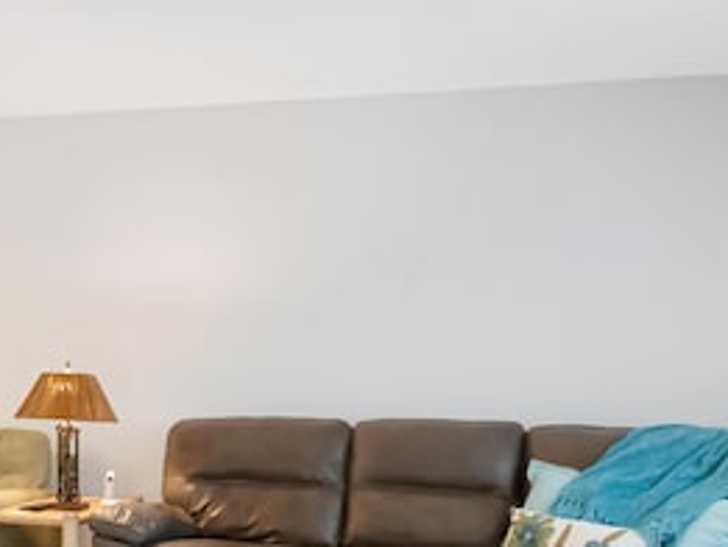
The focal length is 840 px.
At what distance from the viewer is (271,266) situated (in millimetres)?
4160

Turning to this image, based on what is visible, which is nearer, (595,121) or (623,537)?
(623,537)

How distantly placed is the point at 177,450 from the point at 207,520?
38 cm

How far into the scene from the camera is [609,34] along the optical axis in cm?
358

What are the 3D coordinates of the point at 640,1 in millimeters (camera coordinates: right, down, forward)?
(882, -898, 3318)

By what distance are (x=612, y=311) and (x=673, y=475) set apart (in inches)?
37.3

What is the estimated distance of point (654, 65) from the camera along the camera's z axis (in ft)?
12.7

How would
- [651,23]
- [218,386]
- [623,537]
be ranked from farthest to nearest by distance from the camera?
[218,386], [651,23], [623,537]

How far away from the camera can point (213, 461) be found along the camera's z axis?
3.66 metres

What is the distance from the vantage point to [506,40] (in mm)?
3615

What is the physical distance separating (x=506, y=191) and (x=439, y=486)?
1372mm

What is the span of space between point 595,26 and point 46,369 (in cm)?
302

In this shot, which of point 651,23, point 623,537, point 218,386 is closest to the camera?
point 623,537

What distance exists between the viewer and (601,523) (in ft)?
9.82

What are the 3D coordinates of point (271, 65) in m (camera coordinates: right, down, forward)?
(-0.43, -0.90, 3.82)

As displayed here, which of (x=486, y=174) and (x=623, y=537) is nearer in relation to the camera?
(x=623, y=537)

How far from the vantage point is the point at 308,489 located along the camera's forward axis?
11.6ft

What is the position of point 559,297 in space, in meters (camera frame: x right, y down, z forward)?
(0.80, 0.13, 3.96)

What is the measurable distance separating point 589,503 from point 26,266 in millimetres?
3101

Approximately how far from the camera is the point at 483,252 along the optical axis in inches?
158

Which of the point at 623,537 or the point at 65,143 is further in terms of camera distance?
the point at 65,143

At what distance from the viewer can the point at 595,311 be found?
12.9 feet

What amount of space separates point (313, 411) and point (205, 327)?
0.70 meters
